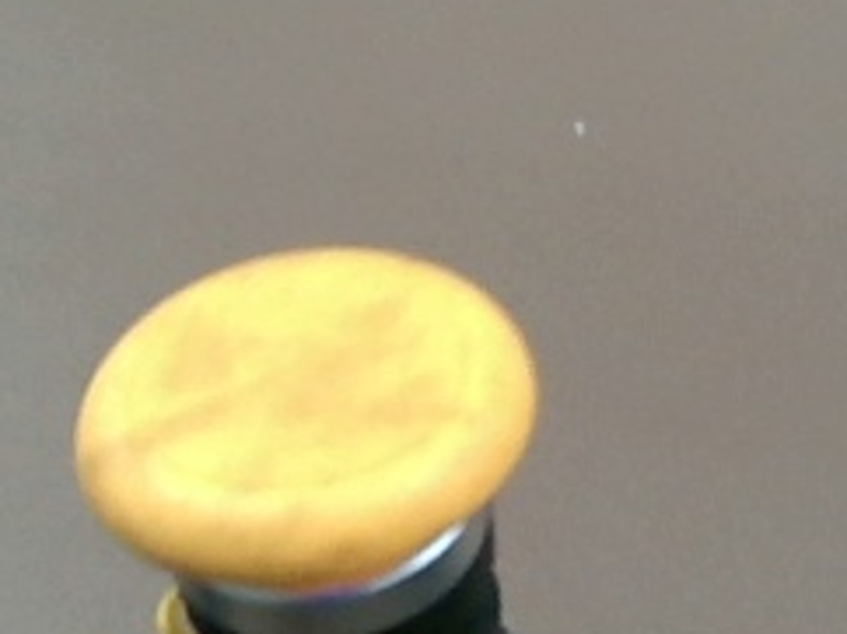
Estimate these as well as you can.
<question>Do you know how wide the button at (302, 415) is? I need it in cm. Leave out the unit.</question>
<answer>3.6</answer>
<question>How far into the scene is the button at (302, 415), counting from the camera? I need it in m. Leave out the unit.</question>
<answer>0.104</answer>
